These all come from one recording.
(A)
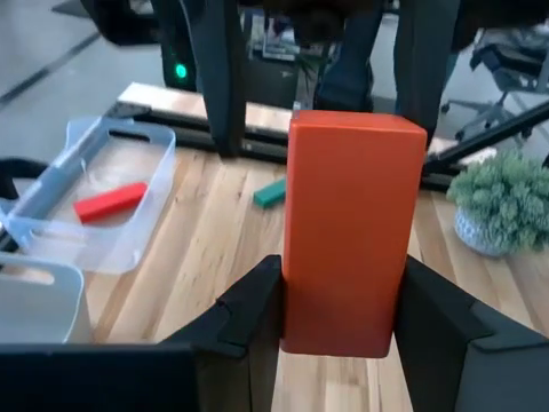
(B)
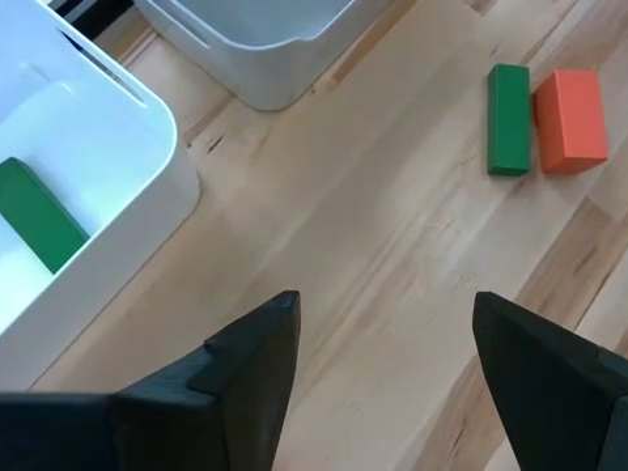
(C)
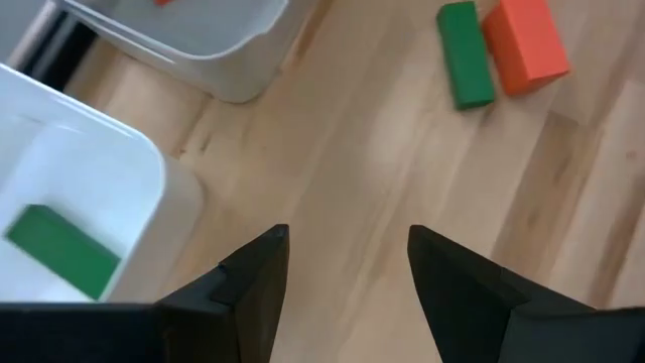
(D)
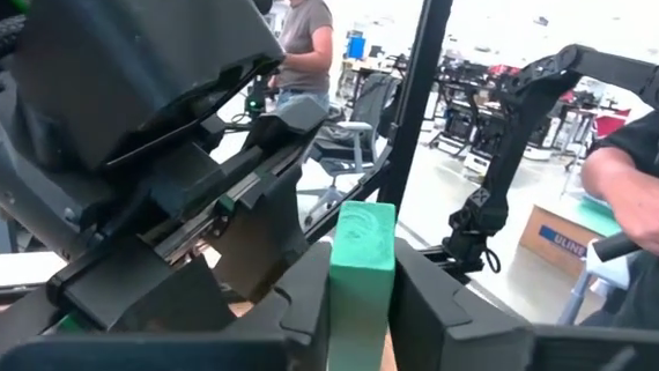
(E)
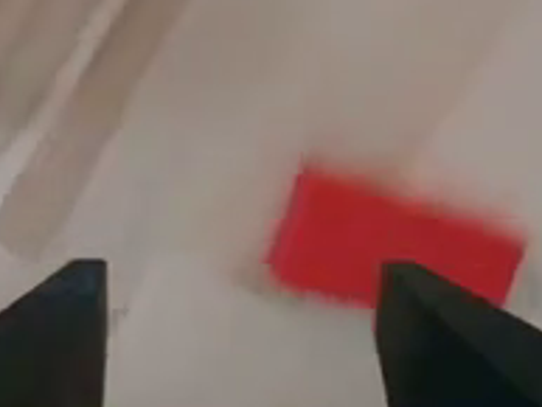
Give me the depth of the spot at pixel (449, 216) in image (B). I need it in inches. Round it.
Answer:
10
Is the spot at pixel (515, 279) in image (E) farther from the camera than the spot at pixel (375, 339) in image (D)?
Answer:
Yes
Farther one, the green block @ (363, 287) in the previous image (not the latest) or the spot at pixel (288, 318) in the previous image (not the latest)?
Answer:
green block @ (363, 287) in the previous image (not the latest)
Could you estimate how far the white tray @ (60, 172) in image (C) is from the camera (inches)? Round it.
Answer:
9
